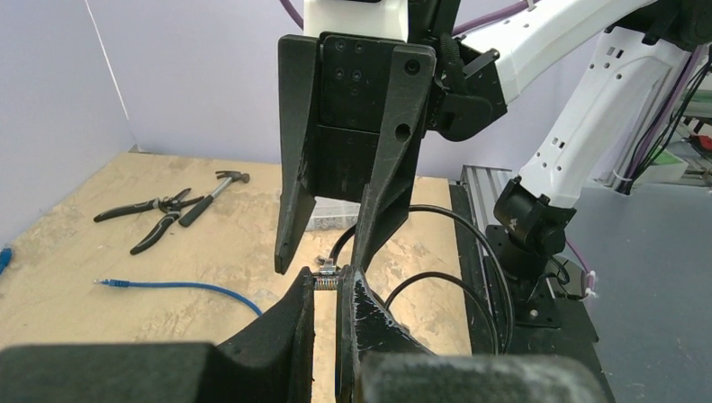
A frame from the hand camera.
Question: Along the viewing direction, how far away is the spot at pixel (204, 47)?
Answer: 73.2 cm

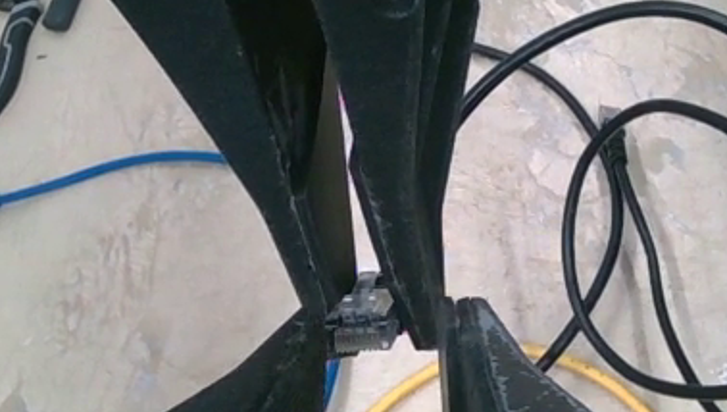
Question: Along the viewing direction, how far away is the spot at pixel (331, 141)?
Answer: 14.7 cm

